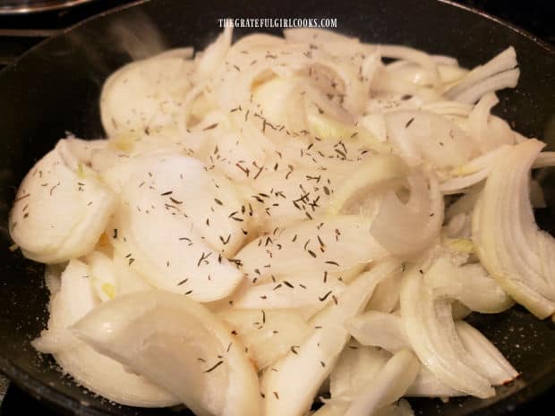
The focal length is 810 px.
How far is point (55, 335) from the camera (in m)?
0.327
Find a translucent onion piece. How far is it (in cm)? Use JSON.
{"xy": [311, 249], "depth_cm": 33.3}
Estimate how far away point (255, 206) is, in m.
0.357
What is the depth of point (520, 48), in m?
0.425
